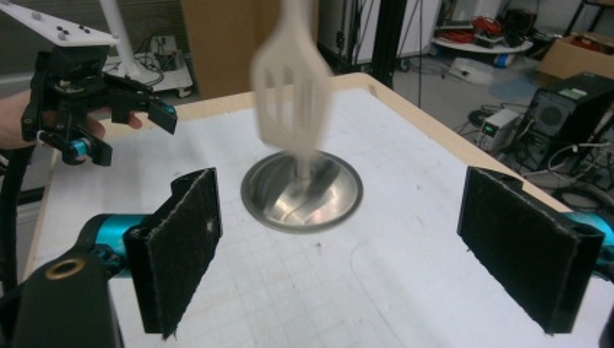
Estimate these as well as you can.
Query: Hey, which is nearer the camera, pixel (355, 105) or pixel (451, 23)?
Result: Should be pixel (355, 105).
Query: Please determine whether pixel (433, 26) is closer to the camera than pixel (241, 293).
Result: no
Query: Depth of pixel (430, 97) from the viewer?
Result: The camera is 6.8 ft from pixel (430, 97).
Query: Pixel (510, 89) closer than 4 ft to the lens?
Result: no
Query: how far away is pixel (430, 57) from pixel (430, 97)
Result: roughly 2.5 ft
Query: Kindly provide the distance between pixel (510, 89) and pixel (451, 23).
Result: It's about 2.6 ft.
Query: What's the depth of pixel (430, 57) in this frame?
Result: That's 8.6 ft.
